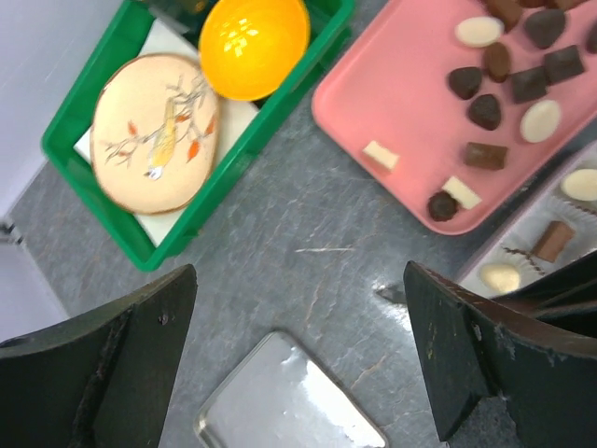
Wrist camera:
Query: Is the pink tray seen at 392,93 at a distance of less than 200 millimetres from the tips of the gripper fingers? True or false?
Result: false
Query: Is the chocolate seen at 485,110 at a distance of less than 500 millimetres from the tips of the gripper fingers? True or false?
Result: true
